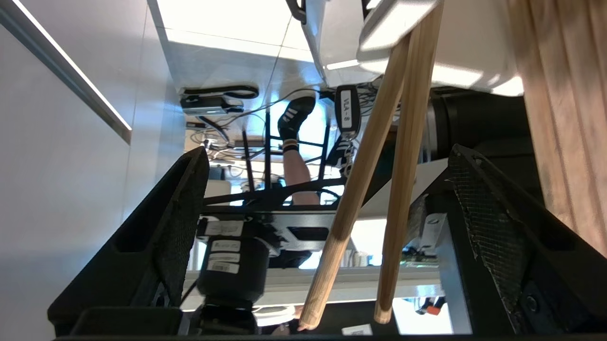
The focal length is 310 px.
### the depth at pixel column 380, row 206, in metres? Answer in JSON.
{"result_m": 0.323}

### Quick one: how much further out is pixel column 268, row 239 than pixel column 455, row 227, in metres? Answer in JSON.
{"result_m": 0.108}

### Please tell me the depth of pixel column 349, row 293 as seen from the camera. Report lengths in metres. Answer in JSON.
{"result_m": 0.949}

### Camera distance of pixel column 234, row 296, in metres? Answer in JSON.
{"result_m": 0.360}

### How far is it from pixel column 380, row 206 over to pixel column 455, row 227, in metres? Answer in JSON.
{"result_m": 0.074}

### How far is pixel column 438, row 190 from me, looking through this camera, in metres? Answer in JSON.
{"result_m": 0.301}

